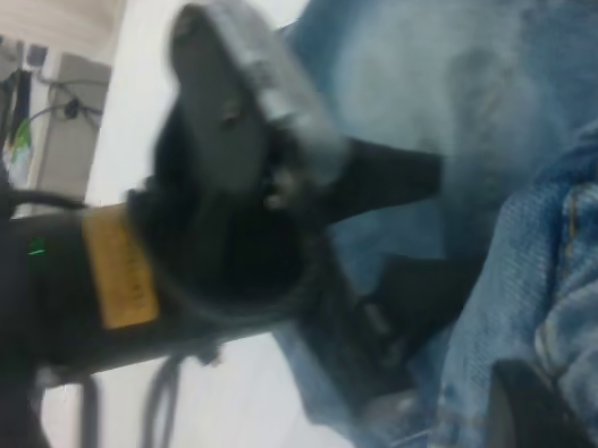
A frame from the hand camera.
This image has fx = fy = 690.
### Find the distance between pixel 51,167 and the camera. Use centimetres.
Roughly 165.7 cm from the viewpoint.

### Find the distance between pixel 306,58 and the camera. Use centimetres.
Roughly 40.9 cm from the viewpoint.

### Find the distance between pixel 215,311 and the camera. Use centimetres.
Roughly 22.5 cm from the viewpoint.

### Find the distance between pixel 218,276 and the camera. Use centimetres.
Roughly 22.4 cm from the viewpoint.

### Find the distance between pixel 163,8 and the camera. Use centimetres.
Roughly 74.8 cm from the viewpoint.

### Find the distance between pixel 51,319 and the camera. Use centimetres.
Roughly 21.7 cm from the viewpoint.

